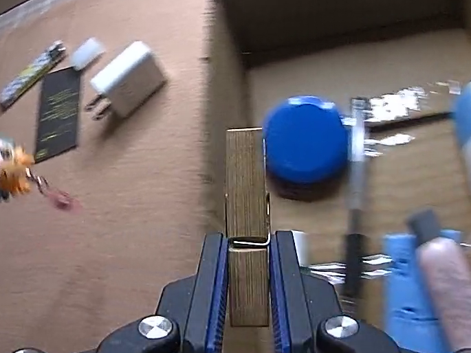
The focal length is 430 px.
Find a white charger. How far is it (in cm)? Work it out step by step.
Position in the image: (126, 82)
Edge pixels: (106, 66), (140, 105)
Span in pixels = √((140 - 106)² + (105 - 66)²) = 52 px
Actual span ≈ 3.9 cm
Depth = focal length · actual span / span in pixels = 430 · 3.9 / 52 = 32.2 cm
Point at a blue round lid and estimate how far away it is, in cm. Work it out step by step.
Position in the image: (304, 144)
Edge pixels: (302, 96), (310, 186)
Span in pixels = √((310 - 302)² + (186 - 96)²) = 90 px
Actual span ≈ 5.0 cm
Depth = focal length · actual span / span in pixels = 430 · 5.0 / 90 = 23.9 cm
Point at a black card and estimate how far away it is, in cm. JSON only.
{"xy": [58, 113], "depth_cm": 34.0}
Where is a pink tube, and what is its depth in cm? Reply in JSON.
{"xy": [452, 292], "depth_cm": 15.9}
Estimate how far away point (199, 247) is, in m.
0.242
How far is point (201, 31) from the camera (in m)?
0.336
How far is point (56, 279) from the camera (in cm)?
25.9
